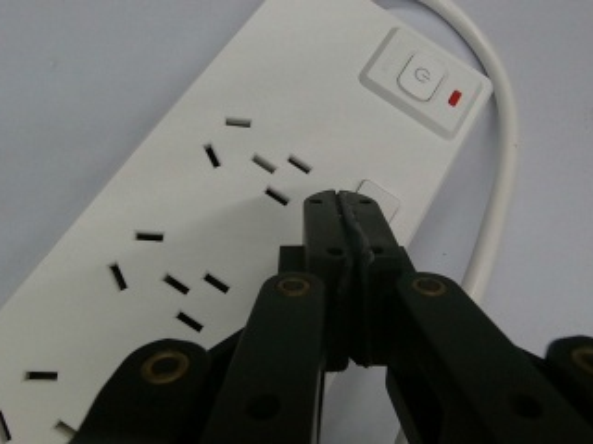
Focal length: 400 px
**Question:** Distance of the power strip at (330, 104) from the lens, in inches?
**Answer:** Somewhere near 5.2 in.

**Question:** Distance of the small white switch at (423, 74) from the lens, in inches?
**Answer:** Somewhere near 5.4 in.

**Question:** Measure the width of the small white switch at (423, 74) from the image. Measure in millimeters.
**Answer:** I'd put it at 12 mm.

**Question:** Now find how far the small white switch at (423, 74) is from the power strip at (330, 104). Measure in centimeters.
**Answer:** I get 3.4 cm.

